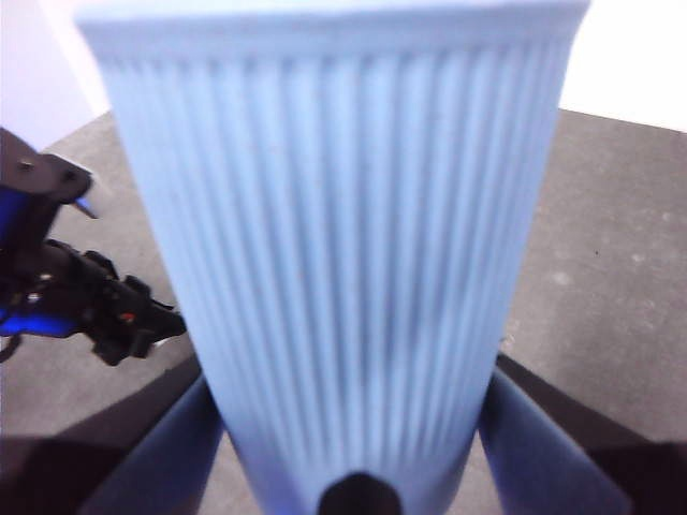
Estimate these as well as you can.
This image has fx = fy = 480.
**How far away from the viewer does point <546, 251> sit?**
About 54.1 cm.

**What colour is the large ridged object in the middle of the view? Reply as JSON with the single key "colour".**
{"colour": "light blue"}

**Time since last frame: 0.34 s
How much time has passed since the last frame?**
0.34 s have passed since the last frame.

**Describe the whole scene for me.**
A large ridged object, wider at the top than at the bottom, fills the centre of the view close to the camera. Behind it is a grey surface with pale areas beyond, and a dark mechanical device with glowing lights is at the left. Dark, blurry gripper parts show along the bottom edge.

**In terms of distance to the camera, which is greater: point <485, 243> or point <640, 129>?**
point <640, 129>

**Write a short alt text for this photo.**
A ridged, cup-like object seen up close from a gripper camera, with dark machinery off to the left.

